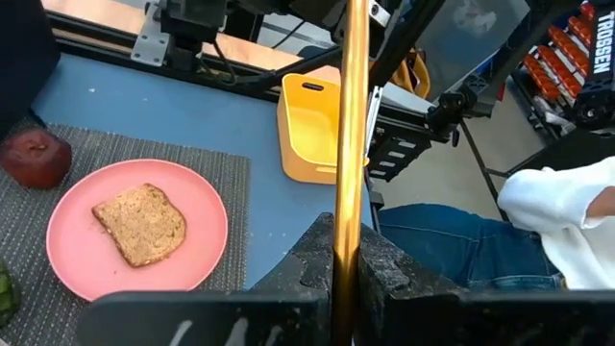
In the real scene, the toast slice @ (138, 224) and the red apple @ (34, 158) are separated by 0.131 m, point to point.
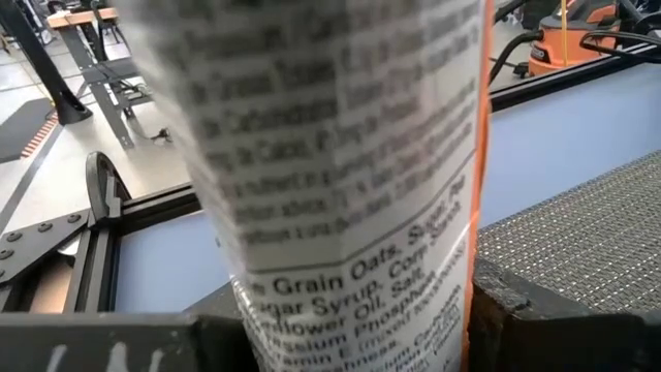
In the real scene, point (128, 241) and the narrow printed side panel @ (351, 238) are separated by 0.270 m, point to point.
